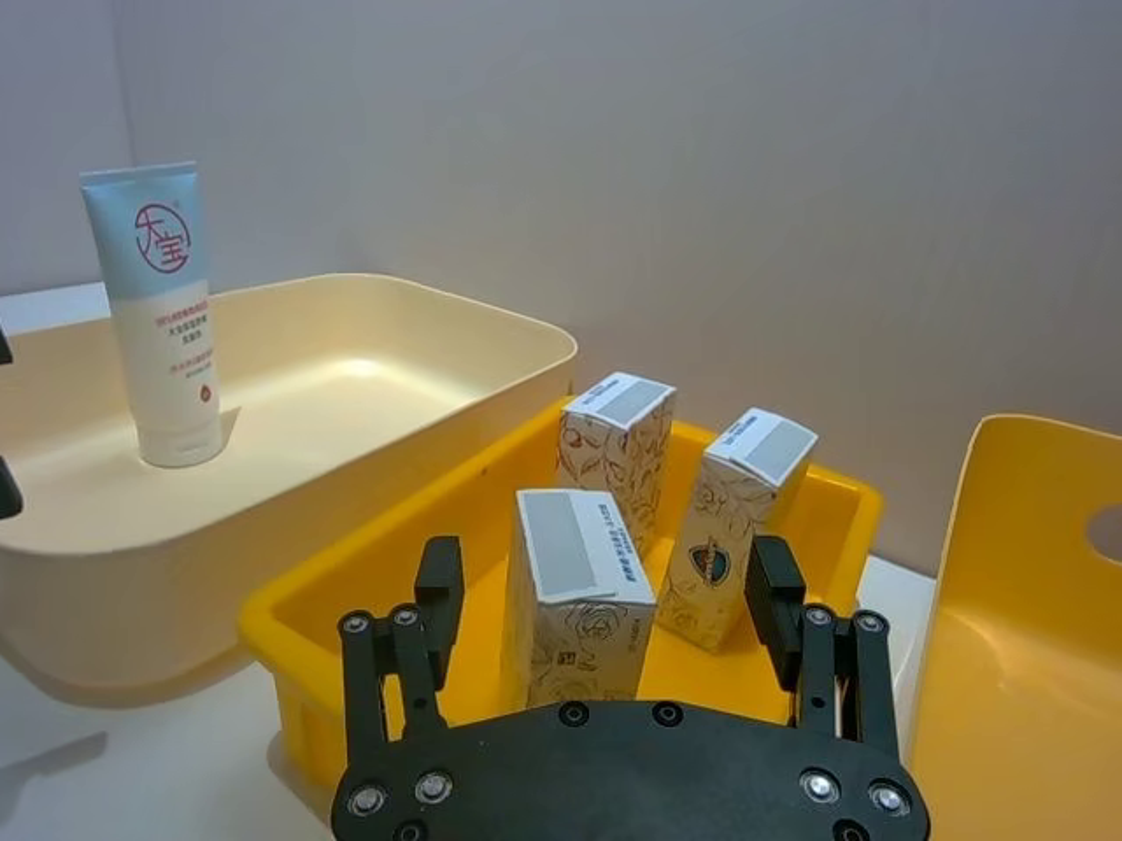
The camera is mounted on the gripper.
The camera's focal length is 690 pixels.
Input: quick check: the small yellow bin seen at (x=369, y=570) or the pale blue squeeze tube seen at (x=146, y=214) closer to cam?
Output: the small yellow bin
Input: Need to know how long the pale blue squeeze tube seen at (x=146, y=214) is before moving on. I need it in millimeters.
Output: 175 mm
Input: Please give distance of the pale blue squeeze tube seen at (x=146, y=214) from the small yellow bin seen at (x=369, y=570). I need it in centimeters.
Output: 25 cm
